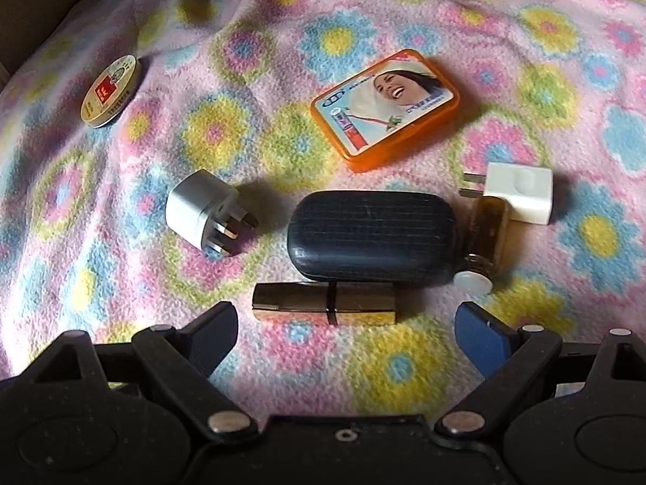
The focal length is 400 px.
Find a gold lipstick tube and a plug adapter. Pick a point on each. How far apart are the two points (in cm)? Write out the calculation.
Gold lipstick tube: at (325, 310), depth ≈ 18.4 cm
Plug adapter: at (202, 212), depth ≈ 20.6 cm
Gap across the image ≈ 8.2 cm
Depth gap = 20.6 - 18.4 = 2.2 cm
Straight-line distance = sqrt(gap across the image^2 + depth gap^2) = sqrt(8.2^2 + 2.2^2) = 8.5 cm
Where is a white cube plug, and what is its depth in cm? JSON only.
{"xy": [521, 186], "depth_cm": 20.8}
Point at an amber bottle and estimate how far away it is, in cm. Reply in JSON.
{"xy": [486, 231], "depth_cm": 19.7}
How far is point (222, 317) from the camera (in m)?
0.117
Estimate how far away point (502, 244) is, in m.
0.195
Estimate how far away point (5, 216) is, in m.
0.252
